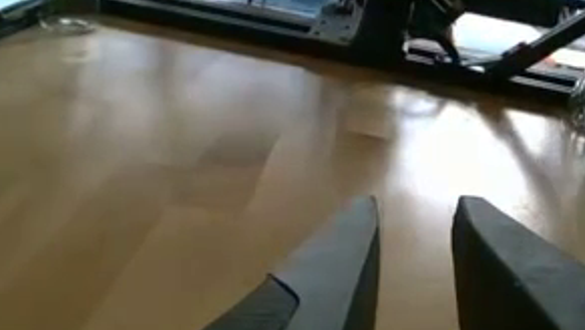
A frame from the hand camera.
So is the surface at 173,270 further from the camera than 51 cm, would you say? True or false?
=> False
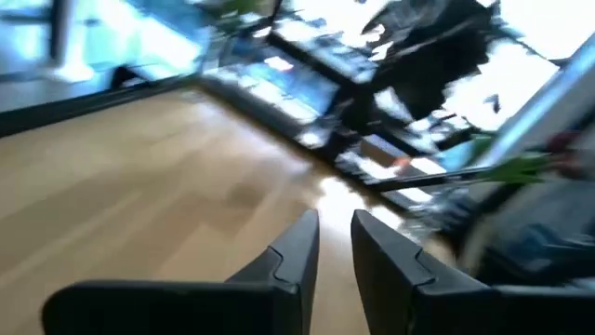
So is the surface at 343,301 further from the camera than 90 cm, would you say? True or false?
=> False
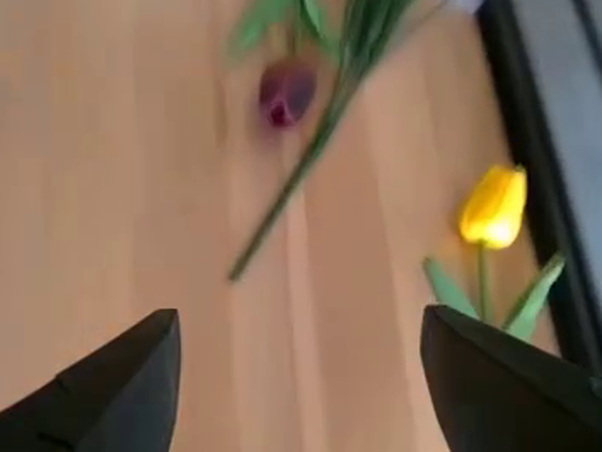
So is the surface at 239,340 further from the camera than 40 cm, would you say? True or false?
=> False
